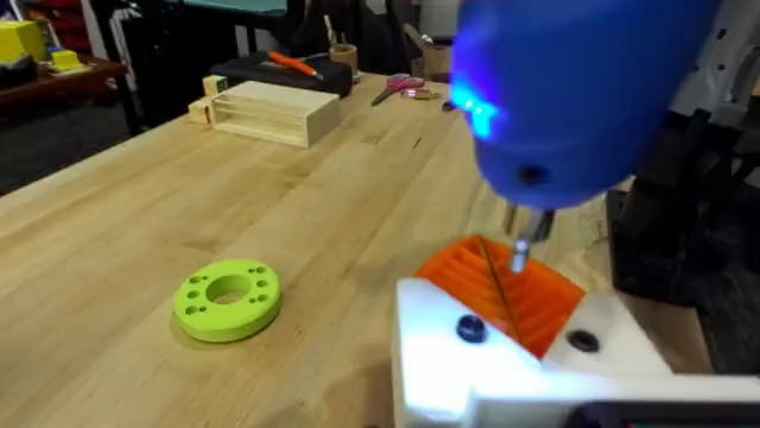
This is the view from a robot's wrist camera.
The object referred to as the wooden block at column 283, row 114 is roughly 21 cm long.
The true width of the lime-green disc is 9 cm.
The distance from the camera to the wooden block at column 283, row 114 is 68 cm.
